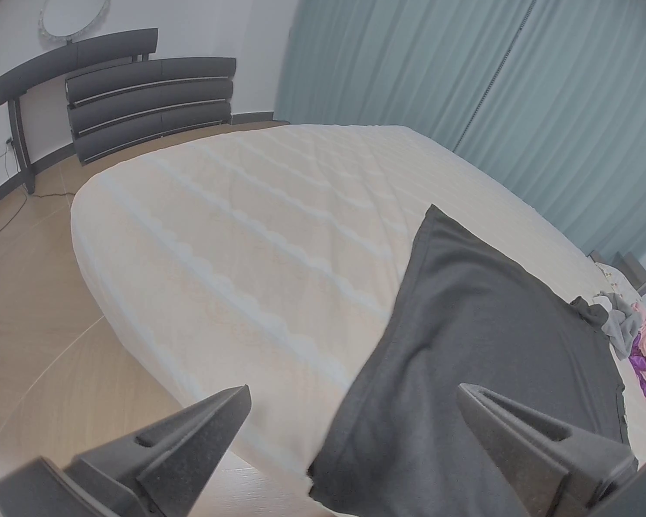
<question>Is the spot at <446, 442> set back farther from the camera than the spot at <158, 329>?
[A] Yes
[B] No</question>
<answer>[B] No</answer>
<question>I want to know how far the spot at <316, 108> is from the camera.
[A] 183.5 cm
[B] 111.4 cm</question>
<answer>[A] 183.5 cm</answer>
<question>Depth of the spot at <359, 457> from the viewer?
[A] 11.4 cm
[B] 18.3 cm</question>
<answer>[A] 11.4 cm</answer>
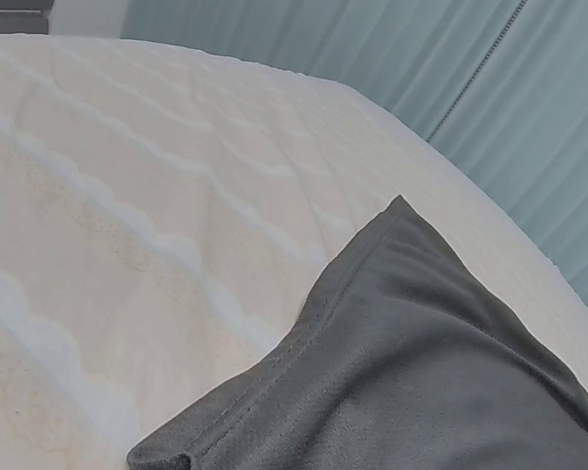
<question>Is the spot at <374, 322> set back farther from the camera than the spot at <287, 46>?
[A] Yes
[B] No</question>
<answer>[B] No</answer>
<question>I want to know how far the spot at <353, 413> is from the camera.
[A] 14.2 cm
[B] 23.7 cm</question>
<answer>[A] 14.2 cm</answer>
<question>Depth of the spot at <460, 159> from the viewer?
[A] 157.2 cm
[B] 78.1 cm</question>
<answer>[A] 157.2 cm</answer>
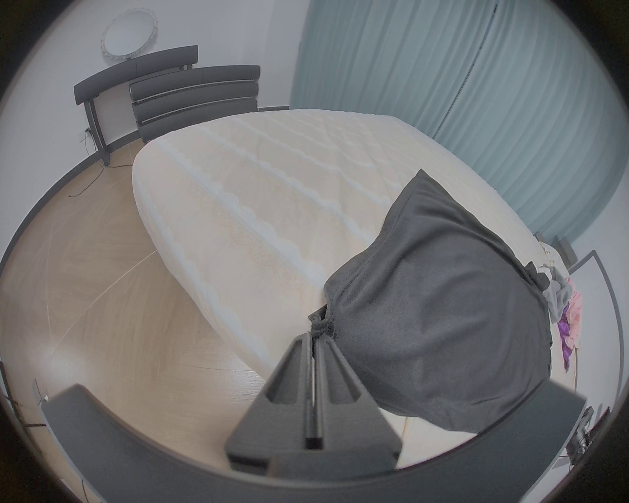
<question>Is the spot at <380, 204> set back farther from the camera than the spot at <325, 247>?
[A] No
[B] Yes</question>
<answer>[B] Yes</answer>
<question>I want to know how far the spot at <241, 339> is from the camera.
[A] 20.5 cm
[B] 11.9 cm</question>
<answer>[B] 11.9 cm</answer>
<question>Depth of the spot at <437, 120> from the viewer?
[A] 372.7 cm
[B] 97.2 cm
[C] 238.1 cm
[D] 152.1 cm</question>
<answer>[B] 97.2 cm</answer>
